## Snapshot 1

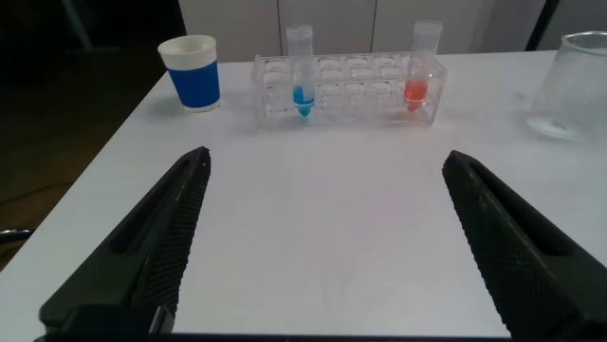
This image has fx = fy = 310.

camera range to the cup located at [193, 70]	41.6 centimetres
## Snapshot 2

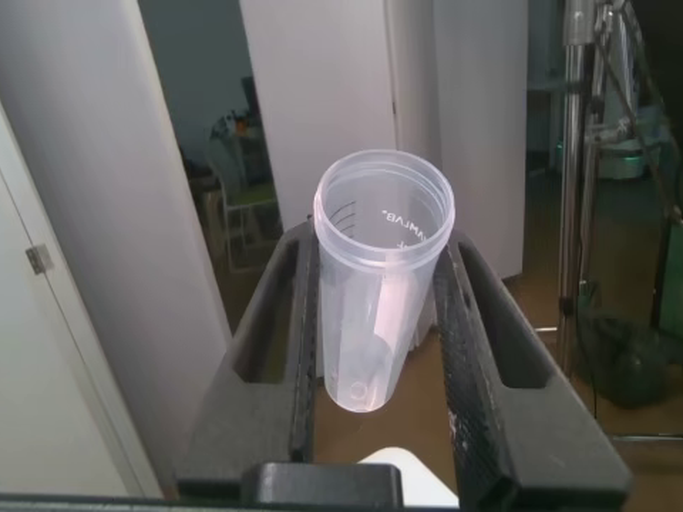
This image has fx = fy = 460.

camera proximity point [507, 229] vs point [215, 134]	Point [507, 229]
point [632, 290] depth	196.6 centimetres
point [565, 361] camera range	101.9 centimetres
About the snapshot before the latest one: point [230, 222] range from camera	30.2 centimetres
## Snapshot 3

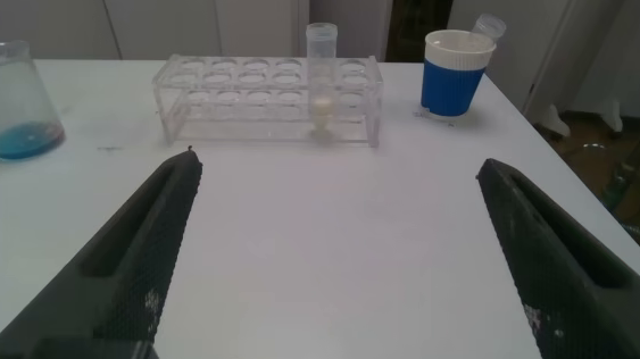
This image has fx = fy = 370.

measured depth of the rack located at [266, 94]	39.0 centimetres
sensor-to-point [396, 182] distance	36.7 centimetres
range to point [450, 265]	29.0 centimetres
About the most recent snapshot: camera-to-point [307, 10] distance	104.8 centimetres
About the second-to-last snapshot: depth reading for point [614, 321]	143.5 centimetres
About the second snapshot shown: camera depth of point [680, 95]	101.7 centimetres
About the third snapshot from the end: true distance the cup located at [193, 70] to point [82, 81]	255.7 centimetres
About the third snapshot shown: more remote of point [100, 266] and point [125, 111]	Point [125, 111]
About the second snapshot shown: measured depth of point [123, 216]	92.0 centimetres
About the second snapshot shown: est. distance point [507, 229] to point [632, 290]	58.3 centimetres
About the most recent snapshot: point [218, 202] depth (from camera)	33.9 centimetres
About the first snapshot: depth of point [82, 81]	237.8 centimetres
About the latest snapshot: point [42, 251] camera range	29.0 centimetres
